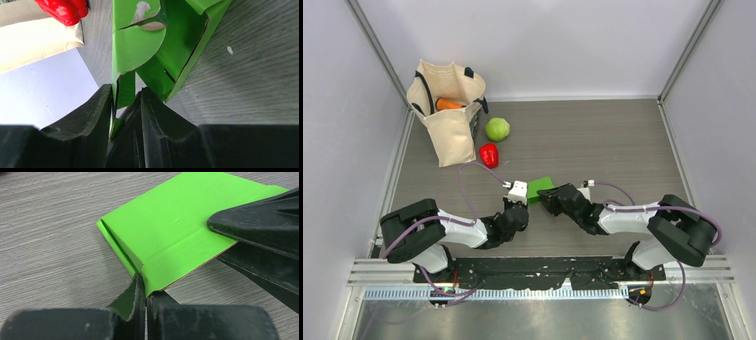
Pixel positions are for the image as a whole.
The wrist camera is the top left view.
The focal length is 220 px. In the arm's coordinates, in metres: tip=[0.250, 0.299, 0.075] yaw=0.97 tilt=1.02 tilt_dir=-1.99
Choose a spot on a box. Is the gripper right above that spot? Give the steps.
Box: at (174, 9)
Going straight down, the gripper lands at: (167, 68)
Offset right in the image ≈ -0.012 m, after correcting for the viewing angle (in raw pixels, the point is right of the landing spot)
Offset up in the image ≈ 0.045 m
Image right, in the arm's axes = (cos(yaw), sin(yaw)) = (cos(0.97), sin(0.97)) = (0.565, 0.825)
Image up, in the arm's axes = (-sin(yaw), cos(yaw)) = (-0.825, 0.565)
Move = offset right × image right + offset up × image up = -0.012 × (0.565, 0.825) + 0.045 × (-0.825, 0.565) = (-0.044, 0.016) m
Goal = tip + move = (0.250, 0.299) + (-0.044, 0.016) = (0.206, 0.315) m
Length of the move = √((-0.044)² + 0.016²) = 0.047 m
Lined up (within 0.02 m)? 0.047 ≥ 0.02, so no
